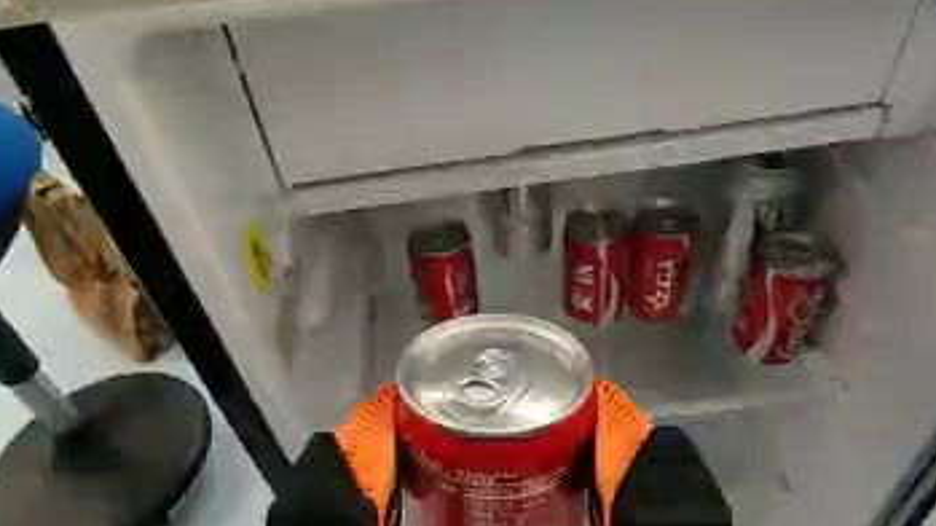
Operator: Which is closer to where the photo was taken from, the red drink can at <497, 387> or the red soda can at <789, 285>?
Options: the red soda can | the red drink can
Robot: the red drink can
Operator: What's the as-the-crow-flies distance from the red soda can at <789, 285> to the red drink can at <497, 387>?
Options: 25.3 centimetres | 38.4 centimetres
Robot: 38.4 centimetres
Operator: How long is the red soda can at <789, 285> in actual size?
Options: 5.3 centimetres | 11.1 centimetres
Robot: 11.1 centimetres
